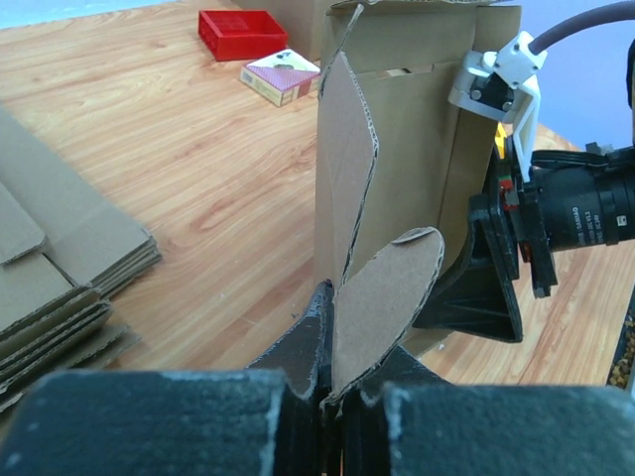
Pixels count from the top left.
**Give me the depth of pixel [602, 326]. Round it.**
Roughly 41 centimetres.

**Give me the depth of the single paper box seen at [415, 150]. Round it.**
Roughly 27 centimetres.

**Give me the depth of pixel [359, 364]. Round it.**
Roughly 8 centimetres.

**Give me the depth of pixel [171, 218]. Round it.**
Roughly 38 centimetres.

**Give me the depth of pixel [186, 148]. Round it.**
Roughly 44 centimetres.

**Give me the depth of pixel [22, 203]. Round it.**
Roughly 32 centimetres.

